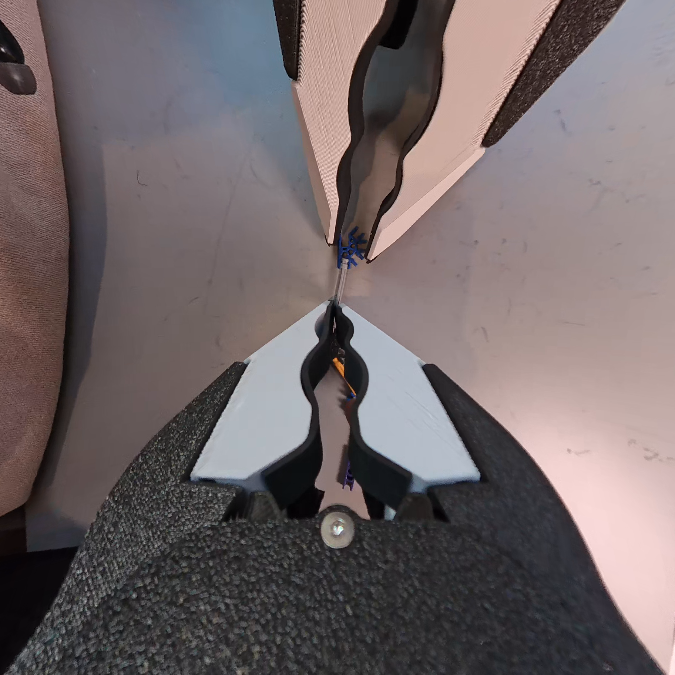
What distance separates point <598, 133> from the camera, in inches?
5.7 in
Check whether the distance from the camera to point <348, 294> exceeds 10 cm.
yes
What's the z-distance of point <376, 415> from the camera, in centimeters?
7.9 cm
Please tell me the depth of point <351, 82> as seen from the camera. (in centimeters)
9.7 cm
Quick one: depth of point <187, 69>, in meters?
0.150 m
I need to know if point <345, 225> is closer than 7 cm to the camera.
no
